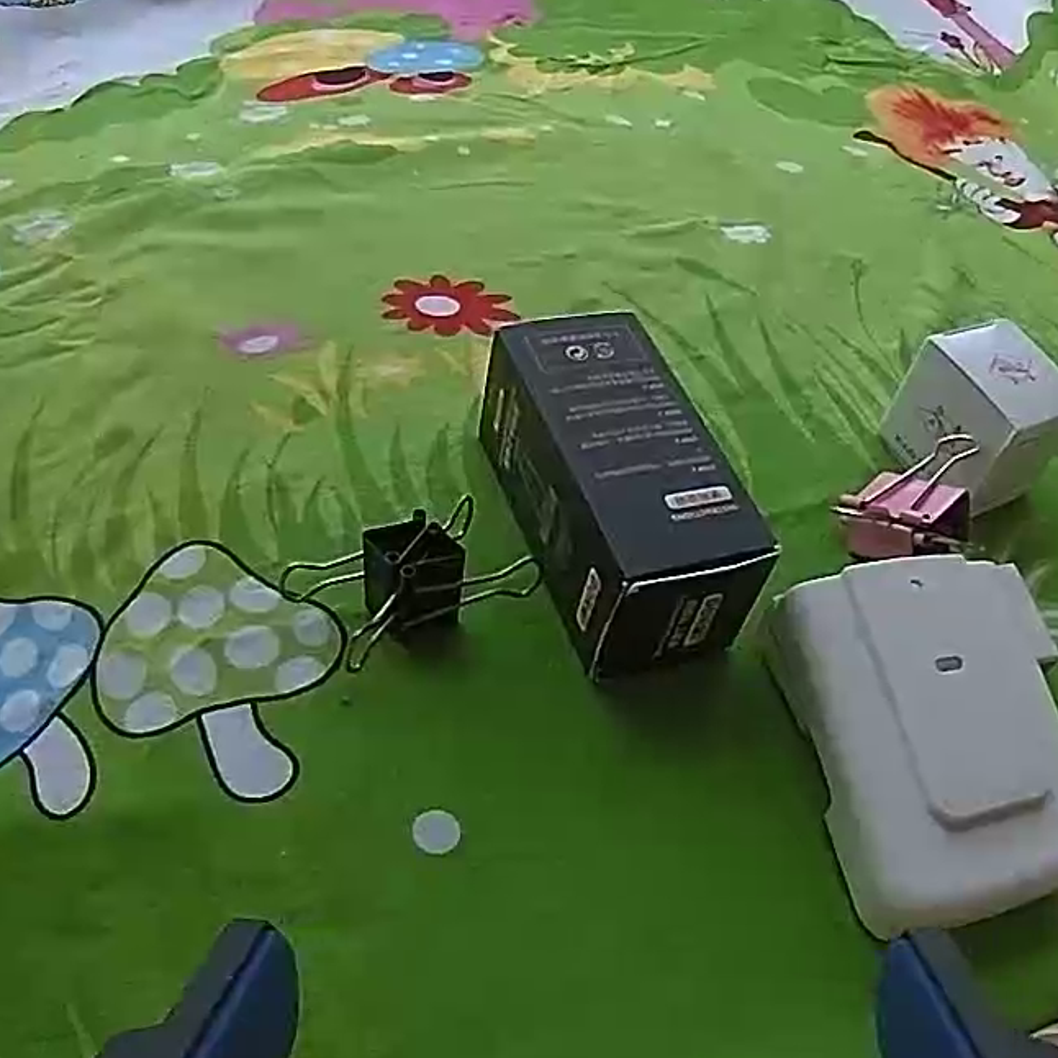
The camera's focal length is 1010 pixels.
Which side of the white cube box seen at (986, 380) do I nudge, right or left, so it ends up farther from the middle of the image?
Left.
After a horizontal flip (left swapped with right), which half of the image would the part of the white cube box seen at (986, 380) be in, left or right?
Left.
